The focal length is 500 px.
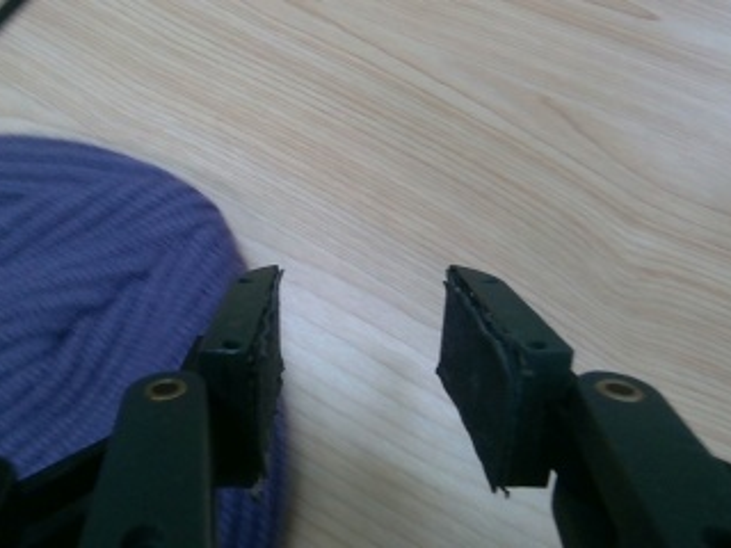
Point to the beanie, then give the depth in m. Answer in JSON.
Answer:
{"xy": [10, 309], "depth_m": 0.147}

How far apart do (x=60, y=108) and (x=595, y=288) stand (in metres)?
0.202

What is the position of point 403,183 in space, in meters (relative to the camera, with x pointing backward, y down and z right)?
(-0.176, -0.032, 0.013)

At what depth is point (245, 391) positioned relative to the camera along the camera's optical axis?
0.072m

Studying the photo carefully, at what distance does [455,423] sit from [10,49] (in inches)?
8.58

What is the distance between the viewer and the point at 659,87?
0.196 meters

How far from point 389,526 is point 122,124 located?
0.539ft

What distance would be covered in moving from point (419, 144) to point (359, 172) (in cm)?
2.4

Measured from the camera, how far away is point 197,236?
0.159 metres

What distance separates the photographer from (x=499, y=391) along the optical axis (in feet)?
0.257

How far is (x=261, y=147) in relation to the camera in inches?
6.98

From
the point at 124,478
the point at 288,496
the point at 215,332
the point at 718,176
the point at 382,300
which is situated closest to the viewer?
the point at 124,478

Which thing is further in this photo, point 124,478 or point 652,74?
point 652,74

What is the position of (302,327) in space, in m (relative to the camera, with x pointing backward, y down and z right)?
(-0.158, 0.017, -0.020)

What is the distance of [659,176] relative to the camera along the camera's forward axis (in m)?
0.183

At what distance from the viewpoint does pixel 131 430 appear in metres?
0.058

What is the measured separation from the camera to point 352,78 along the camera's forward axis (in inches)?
7.44

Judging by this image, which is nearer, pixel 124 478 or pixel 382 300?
pixel 124 478
